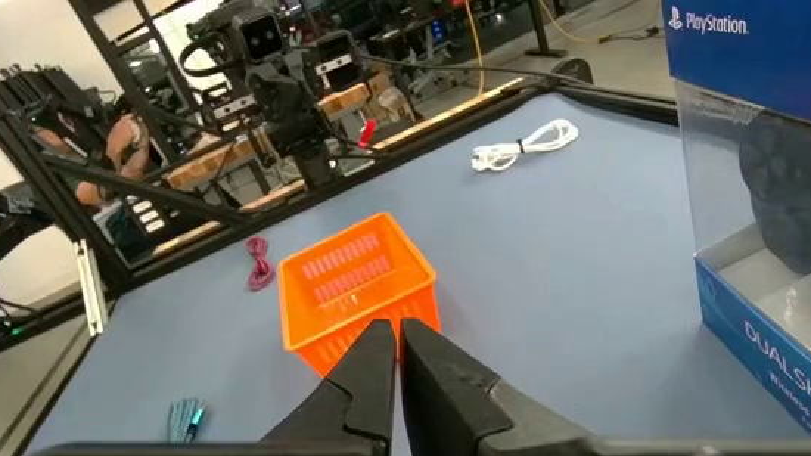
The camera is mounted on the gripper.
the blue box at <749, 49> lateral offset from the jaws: Right: 4.6 inches.
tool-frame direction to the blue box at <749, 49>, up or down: Up.
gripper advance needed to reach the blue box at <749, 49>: 2.8 inches.
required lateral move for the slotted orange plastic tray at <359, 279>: Left.
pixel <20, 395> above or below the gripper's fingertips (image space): Below.
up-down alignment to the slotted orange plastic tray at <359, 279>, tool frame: Down: 4.7 inches.
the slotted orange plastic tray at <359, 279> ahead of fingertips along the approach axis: 12.7 inches.
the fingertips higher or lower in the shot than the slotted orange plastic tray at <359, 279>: Lower.
